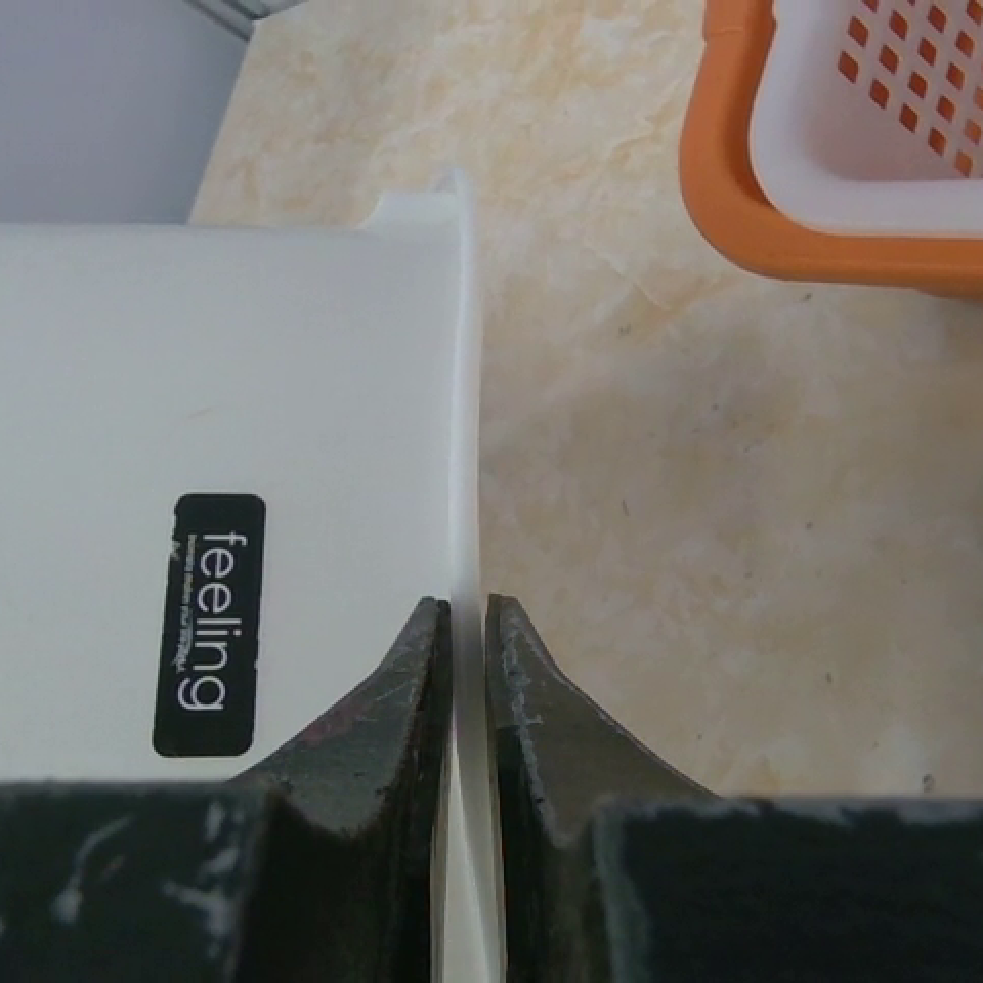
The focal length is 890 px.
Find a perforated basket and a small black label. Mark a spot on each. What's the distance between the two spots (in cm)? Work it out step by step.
Perforated basket: at (965, 117), depth ~ 26.4 cm
Small black label: at (205, 697), depth ~ 14.9 cm
Offset in the image plane ~ 24.1 cm
Depth offset = 26.4 - 14.9 = 11.5 cm
Total distance = sqrt(offset in the image plane**2 + depth offset**2) = sqrt(24.1**2 + 11.5**2) = 26.7 cm
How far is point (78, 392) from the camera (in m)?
0.17
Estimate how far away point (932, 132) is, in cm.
25.9
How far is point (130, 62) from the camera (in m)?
0.79
